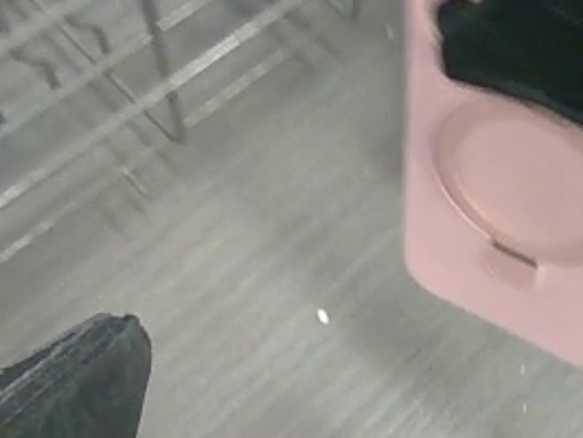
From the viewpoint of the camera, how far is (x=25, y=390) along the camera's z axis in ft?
0.36

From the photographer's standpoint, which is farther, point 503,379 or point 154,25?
point 503,379

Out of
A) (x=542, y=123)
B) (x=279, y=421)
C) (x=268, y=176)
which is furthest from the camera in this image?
(x=268, y=176)

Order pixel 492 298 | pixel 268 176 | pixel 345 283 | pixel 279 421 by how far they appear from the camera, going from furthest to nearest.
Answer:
pixel 268 176 > pixel 345 283 > pixel 279 421 > pixel 492 298

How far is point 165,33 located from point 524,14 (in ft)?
1.11

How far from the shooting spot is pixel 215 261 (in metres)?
0.42

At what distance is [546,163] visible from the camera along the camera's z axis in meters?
0.20

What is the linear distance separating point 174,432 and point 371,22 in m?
0.25

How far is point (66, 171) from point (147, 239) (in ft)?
0.18

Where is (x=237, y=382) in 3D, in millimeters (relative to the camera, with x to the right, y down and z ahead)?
(-23, 74, 393)

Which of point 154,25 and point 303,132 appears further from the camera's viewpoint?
point 303,132

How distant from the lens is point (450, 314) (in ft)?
1.33

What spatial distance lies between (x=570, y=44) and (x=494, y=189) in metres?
0.07

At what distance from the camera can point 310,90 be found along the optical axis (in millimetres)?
464

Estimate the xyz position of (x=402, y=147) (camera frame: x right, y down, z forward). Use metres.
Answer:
(0.059, -0.037, 0.448)

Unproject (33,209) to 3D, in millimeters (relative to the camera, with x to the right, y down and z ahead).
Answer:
(-122, -4, 434)

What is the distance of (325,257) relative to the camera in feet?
1.38

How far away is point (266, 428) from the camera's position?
0.38 m

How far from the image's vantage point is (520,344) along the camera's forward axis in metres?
0.40

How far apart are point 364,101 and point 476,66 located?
10.93 inches

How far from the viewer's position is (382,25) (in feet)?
1.59

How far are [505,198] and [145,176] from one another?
25.3cm

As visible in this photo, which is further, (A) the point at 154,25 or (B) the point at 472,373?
(B) the point at 472,373
